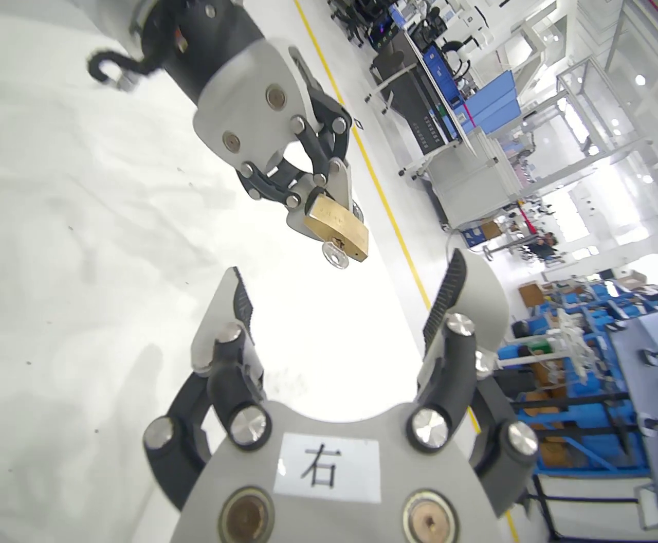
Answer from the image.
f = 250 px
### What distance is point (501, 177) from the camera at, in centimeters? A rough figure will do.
266 cm

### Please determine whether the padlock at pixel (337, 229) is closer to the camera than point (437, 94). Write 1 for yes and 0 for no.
1

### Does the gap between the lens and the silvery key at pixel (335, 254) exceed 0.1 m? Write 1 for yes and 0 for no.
1

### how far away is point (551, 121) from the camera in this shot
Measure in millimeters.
2425 mm

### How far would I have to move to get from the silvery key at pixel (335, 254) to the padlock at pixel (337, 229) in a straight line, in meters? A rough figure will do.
0.02 m

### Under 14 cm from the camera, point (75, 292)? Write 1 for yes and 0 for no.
0

